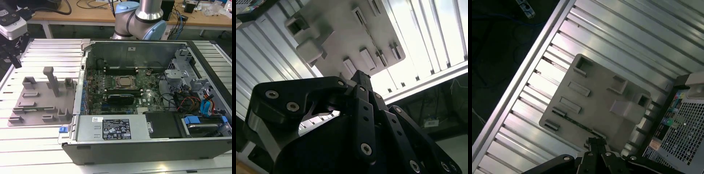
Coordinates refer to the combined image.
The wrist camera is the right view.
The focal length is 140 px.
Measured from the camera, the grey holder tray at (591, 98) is 358 millimeters away.
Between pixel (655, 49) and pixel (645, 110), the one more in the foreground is pixel (645, 110).
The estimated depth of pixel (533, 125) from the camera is 363 millimeters.
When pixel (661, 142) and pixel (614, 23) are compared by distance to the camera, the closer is pixel (661, 142).
